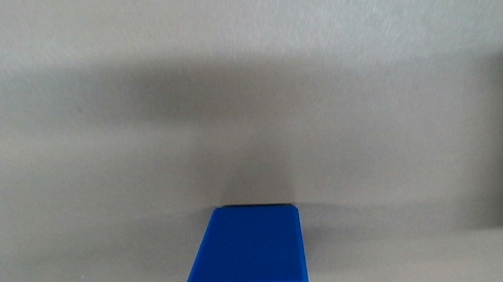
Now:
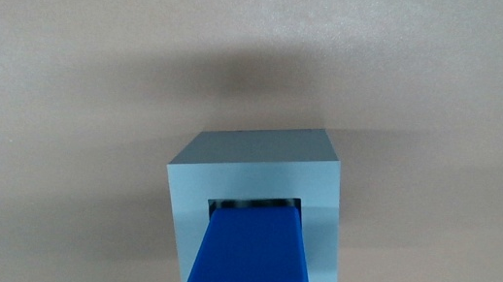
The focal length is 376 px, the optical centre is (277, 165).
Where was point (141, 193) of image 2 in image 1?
[422, 137]
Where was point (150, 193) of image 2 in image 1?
[435, 137]
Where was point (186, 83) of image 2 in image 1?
out of view
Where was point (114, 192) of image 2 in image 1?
[382, 137]
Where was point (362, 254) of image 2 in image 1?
out of view
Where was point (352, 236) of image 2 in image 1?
out of view
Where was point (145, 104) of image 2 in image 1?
out of view
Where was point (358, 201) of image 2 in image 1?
out of view
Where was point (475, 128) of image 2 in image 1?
out of view
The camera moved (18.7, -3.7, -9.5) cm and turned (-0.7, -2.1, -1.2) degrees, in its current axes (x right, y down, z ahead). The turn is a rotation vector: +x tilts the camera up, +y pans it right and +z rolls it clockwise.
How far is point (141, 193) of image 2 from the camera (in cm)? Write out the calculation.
Match in image 1: (422, 137)
Lens distortion: small
Corrected for the turn = (422, 137) rotated by (0.7, 2.1, 1.2) degrees = (439, 135)
Shift in x = 439 - 141 = 298 px
Pixels from centre = 439 - 277 = 162 px
Depth = (focal length * move right - pixels from centre * move ahead) / shift = (376 * 18.7 - 162 * (-9.5)) / 298 = (7031.2 - (-1539)) / 298 = 8570.2 / 298 = 28.8 cm
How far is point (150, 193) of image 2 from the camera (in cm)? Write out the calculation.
Match in image 1: (435, 137)
Lens distortion: small
Corrected for the turn = (435, 137) rotated by (0.7, 2.1, 1.2) degrees = (452, 135)
Shift in x = 452 - 150 = 302 px
Pixels from centre = 452 - 277 = 175 px
Depth = (focal length * move right - pixels from centre * move ahead) / shift = (376 * 18.7 - 175 * (-9.5)) / 302 = (7031.2 - (-1662.5)) / 302 = 8693.7 / 302 = 28.8 cm
